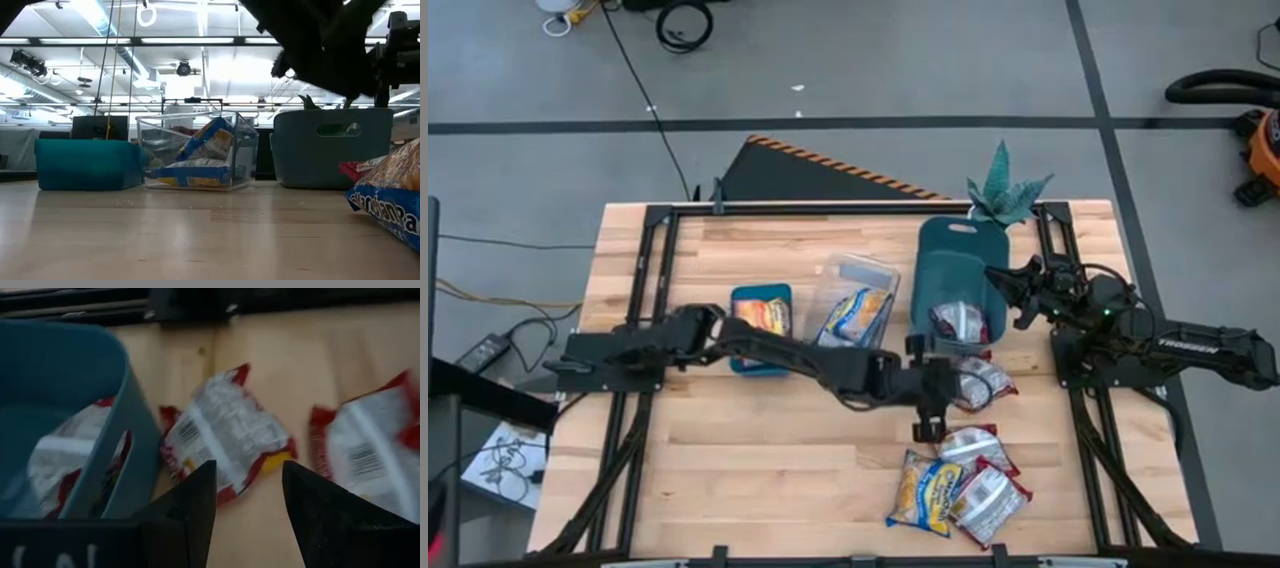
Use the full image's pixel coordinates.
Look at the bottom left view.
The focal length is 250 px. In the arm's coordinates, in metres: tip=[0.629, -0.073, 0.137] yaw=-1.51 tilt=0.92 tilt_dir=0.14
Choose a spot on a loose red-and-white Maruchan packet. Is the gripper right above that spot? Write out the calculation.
Loose red-and-white Maruchan packet: at (222, 436)
Going straight down, the gripper lands at: (259, 531)
Error right in the image ~ -0.024 m
Error up in the image ~ 0.064 m
Image right, in the arm's axes = (cos(yaw), sin(yaw)) = (cos(-1.51), sin(-1.51)) = (0.061, -0.998)
Image up, in the arm's axes = (-sin(yaw), cos(yaw)) = (0.998, 0.061)
Move = error right * image right + error up * image up = -0.024 * (0.061, -0.998) + 0.064 * (0.998, 0.061) = (0.062, 0.028) m
Goal = tip + move = (0.629, -0.073) + (0.062, 0.028) = (0.691, -0.045) m
Distance to move = sqrt(0.062**2 + 0.028**2) = 0.068 m
Lined up (within 0.02 m)? 0.068 >= 0.02, so no
